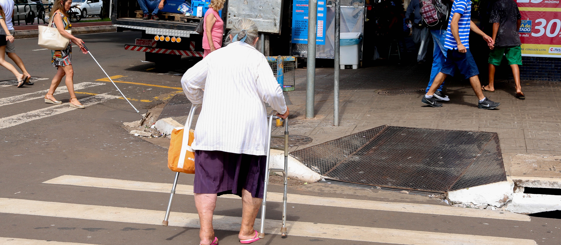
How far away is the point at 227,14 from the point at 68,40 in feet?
13.7

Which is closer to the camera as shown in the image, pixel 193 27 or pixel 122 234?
pixel 122 234

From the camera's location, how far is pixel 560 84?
972cm

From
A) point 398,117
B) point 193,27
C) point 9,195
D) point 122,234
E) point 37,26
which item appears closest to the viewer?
point 122,234

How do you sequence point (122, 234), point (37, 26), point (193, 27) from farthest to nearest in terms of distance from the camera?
point (37, 26)
point (193, 27)
point (122, 234)

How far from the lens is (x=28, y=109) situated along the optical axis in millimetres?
8532

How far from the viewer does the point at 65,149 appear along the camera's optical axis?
21.8ft

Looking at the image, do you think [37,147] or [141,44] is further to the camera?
[141,44]

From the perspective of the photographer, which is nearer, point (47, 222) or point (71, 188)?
point (47, 222)

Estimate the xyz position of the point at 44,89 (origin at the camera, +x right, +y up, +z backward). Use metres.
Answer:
(-4.31, 0.61, -10.21)

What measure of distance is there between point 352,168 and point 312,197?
93 centimetres

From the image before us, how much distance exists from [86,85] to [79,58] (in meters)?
4.05

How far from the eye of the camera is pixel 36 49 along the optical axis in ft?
52.9

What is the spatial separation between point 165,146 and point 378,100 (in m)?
3.60

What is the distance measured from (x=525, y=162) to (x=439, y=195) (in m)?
1.07

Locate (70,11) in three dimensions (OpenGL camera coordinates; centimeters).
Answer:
(-1149, 609, -3045)

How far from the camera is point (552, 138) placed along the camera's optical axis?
6.41 meters

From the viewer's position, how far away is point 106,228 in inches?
163

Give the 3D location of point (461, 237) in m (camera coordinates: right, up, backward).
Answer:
(1.34, -0.85, -4.09)

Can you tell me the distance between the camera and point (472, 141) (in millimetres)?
6478

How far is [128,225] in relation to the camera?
13.8ft

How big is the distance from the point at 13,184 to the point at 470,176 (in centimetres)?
434

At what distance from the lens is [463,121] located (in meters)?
7.37
